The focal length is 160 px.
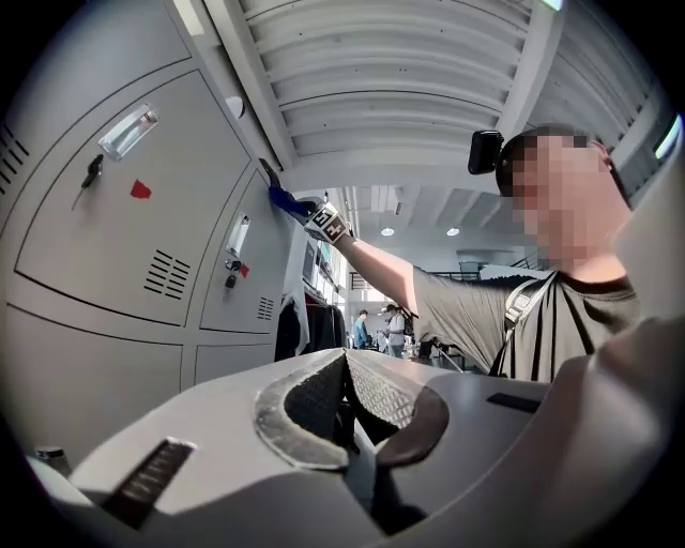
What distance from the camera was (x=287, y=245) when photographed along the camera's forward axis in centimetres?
57.4

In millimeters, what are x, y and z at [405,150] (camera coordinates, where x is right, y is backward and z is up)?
(536, -1156, 1054)

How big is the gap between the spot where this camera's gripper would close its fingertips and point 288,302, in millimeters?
1015

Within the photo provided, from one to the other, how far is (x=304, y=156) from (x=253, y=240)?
53.86 inches

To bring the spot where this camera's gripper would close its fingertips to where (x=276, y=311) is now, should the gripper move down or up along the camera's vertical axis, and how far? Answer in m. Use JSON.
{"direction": "down", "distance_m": 0.078}

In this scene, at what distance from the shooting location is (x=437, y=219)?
4.882 m

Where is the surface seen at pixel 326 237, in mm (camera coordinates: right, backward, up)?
(-40, -399, 87)

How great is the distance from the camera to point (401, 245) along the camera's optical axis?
6.070m

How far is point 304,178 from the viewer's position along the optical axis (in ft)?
4.269

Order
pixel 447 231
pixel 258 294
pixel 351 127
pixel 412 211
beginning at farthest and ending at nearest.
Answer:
pixel 447 231 > pixel 412 211 > pixel 351 127 > pixel 258 294

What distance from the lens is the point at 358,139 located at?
45.98 inches

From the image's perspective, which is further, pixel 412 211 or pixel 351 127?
pixel 412 211

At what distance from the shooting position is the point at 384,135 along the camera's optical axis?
110.8cm

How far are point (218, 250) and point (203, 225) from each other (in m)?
0.060

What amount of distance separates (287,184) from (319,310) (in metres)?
1.178

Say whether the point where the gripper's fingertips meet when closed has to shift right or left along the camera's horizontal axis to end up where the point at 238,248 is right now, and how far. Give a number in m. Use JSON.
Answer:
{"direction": "left", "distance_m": 0.250}

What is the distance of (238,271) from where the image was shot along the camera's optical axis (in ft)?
1.101

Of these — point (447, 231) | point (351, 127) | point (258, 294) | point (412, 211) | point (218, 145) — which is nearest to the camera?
point (218, 145)

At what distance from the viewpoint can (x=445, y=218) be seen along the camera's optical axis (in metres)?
4.791

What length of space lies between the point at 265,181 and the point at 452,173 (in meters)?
1.458

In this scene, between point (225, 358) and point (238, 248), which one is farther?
point (238, 248)

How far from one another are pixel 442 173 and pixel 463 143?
0.397 metres

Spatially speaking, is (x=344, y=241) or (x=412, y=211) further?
(x=412, y=211)

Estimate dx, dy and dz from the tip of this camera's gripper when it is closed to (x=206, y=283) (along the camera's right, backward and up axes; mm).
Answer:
(-263, -138, 32)

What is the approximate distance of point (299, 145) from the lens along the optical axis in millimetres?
1216

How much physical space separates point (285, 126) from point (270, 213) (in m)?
1.164

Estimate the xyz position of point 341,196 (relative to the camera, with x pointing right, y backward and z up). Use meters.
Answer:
(-0.029, -4.028, 1.992)
